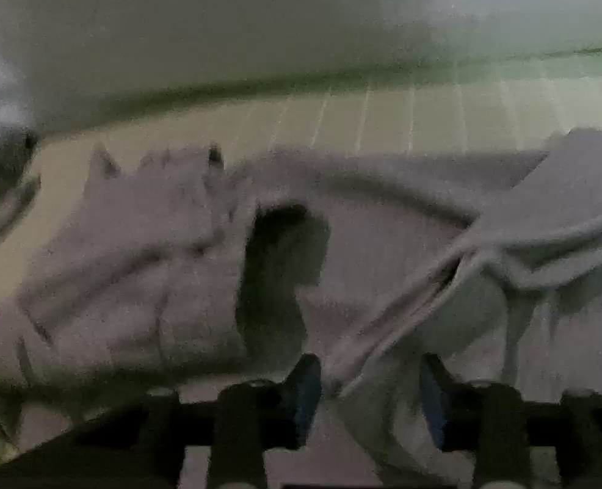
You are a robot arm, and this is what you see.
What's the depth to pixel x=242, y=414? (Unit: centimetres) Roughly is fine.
8 centimetres
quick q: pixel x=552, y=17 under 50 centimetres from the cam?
Yep
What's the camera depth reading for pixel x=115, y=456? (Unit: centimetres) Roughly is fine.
7 centimetres
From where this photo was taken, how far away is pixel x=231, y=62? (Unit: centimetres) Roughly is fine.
34 centimetres
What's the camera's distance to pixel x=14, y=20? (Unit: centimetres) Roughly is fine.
31 centimetres
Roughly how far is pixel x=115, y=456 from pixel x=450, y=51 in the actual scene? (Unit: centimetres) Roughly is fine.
36 centimetres
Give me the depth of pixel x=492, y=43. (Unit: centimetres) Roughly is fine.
32 centimetres
